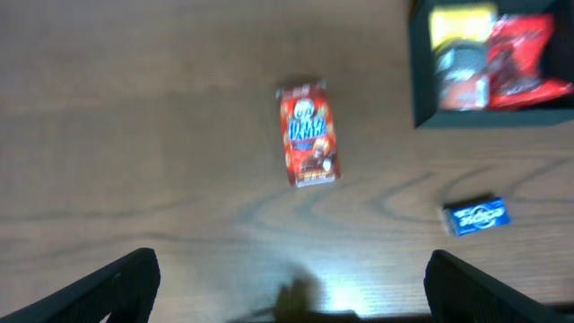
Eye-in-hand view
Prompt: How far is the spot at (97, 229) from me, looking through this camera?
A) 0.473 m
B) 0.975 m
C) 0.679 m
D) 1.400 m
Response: A)

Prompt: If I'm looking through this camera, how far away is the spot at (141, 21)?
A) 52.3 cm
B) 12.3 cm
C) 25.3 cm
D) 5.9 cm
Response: A)

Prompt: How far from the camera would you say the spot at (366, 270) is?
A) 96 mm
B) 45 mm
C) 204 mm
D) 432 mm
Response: D)

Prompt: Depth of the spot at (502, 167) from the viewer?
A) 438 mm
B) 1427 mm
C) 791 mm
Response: A)

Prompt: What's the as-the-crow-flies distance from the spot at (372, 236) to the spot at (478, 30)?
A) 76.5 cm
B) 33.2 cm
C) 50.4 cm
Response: B)

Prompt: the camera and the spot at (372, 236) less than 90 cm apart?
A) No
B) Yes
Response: B)

